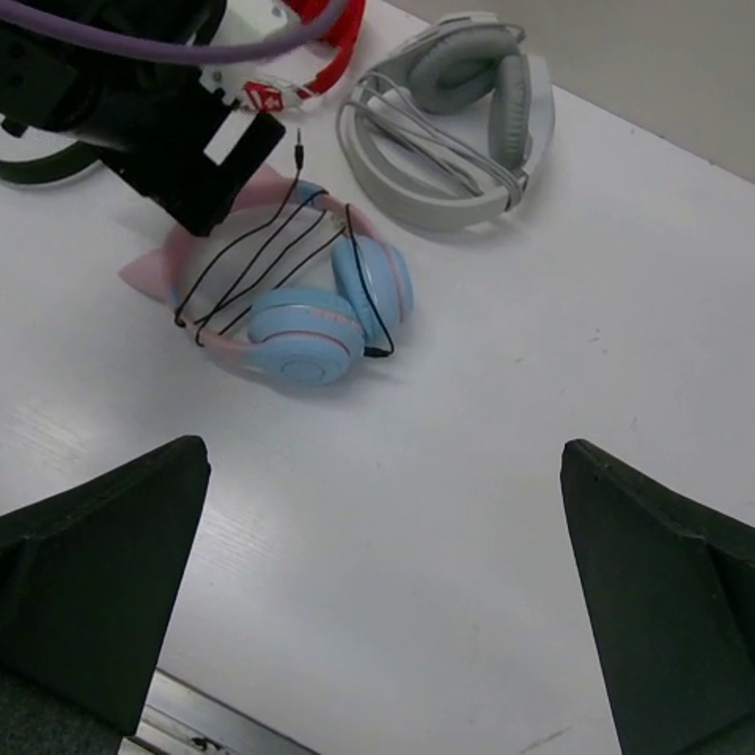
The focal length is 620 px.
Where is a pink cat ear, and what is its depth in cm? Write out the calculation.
Location: (145, 274)
Endpoints: (123, 279), (162, 275)
Apparent size = sqrt((162 - 123)^2 + (279 - 275)^2) = 39 px
True size: about 3.2 cm
Distance from the camera = focal length * true size / apparent size = 620 * 3.2 / 39 = 50.9 cm
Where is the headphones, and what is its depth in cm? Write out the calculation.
Location: (466, 58)
Endpoints: (368, 194), (543, 61)
Apparent size = sqrt((543 - 368)^2 + (194 - 61)^2) = 220 px
True size: about 20.8 cm
Distance from the camera = focal length * true size / apparent size = 620 * 20.8 / 220 = 58.6 cm
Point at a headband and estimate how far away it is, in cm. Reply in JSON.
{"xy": [268, 93], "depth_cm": 58.9}
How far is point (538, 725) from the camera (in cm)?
43.5
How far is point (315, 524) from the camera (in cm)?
46.3
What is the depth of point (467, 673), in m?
0.44
